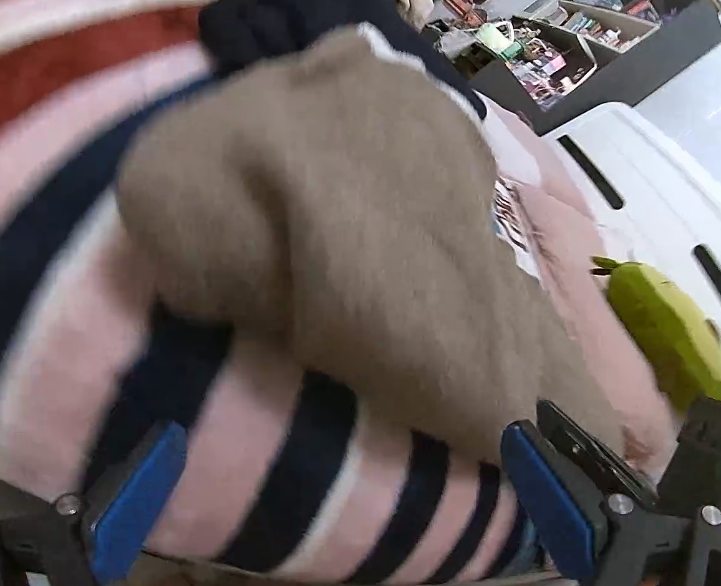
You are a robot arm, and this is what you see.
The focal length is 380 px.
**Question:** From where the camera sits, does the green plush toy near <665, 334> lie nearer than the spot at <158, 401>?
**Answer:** No.

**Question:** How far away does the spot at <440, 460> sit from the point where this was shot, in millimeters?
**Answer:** Roughly 169mm.

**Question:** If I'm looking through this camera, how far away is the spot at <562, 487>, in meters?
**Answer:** Roughly 0.073m.

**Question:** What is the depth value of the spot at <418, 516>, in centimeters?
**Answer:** Roughly 15.3cm.

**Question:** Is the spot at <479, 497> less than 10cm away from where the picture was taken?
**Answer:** No.

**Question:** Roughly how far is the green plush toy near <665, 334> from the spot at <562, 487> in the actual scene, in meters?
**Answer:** Roughly 0.672m.

